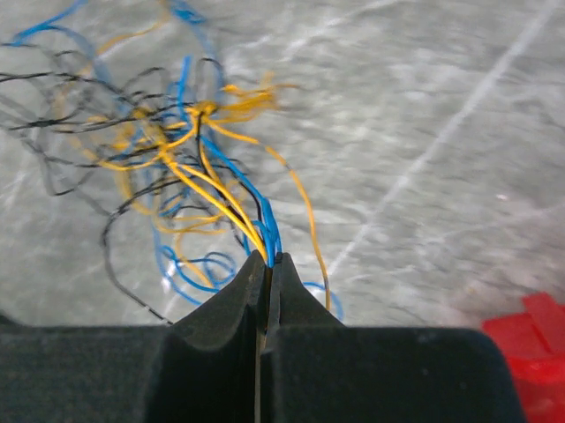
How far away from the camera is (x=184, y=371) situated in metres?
0.039

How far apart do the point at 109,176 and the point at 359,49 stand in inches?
8.90

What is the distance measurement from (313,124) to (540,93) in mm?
130

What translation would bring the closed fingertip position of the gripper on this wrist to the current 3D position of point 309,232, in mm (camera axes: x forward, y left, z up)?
(117, -23, 4)

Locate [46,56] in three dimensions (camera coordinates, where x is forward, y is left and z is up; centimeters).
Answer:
(33.2, 20.6, 13.5)

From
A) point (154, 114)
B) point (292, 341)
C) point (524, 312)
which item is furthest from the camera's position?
point (154, 114)

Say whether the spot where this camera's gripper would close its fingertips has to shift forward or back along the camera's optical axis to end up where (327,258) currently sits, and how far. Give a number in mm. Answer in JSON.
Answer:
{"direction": "forward", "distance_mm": 115}

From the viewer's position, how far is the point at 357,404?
0.095 ft

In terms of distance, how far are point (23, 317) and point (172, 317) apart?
0.192m

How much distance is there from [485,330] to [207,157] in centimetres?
21.7

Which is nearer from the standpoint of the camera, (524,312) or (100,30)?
(524,312)

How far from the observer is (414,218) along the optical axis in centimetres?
24.0

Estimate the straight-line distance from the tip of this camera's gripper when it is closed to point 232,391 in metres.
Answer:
0.096

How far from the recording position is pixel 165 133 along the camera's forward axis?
298 mm

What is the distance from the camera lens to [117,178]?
322mm

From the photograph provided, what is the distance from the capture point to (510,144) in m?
0.214

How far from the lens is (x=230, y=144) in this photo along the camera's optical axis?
0.915 feet

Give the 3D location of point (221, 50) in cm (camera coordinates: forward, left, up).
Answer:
(27.1, 4.4, 11.4)

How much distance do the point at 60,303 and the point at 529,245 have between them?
39.5 cm

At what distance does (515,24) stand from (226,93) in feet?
0.596

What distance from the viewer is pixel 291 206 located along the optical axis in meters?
0.268

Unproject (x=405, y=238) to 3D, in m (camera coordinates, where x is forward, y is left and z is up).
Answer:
(0.243, -0.078, -0.017)

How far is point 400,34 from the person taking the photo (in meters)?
0.227

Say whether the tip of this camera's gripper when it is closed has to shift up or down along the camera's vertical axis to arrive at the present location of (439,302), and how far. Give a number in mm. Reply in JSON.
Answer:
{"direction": "down", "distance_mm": 40}

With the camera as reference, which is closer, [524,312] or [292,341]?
[292,341]

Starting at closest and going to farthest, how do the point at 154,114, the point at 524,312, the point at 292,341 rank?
the point at 292,341, the point at 524,312, the point at 154,114

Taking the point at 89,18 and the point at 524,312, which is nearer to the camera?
the point at 524,312
